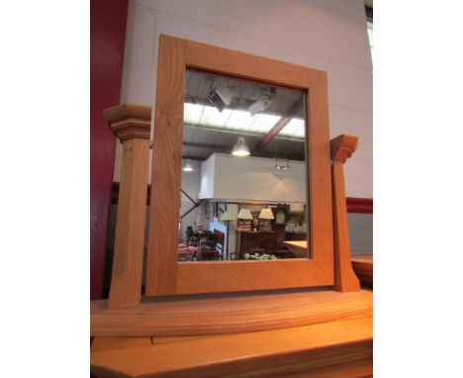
[request] I'd like to know which is nearer the camera: the mirror glass at x=243, y=170 or the rectangular wooden frame at x=171, y=177.
[reply] the rectangular wooden frame
[request] Please determine whether the wooden base at x=226, y=313 is closer to the camera than the spot at x=209, y=15. Yes or no?
[reply] yes
[request] Along the viewing direction, how far away is the mirror support post at x=130, y=203?
[reply] 59.4 centimetres
[request] Give the depth of the spot at x=234, y=148 relative to the camera.
[reply] 76.3 centimetres
[request] Tell me how far into the scene the spot at x=259, y=282 sits, measured from the camera.
[reply] 69.2 centimetres
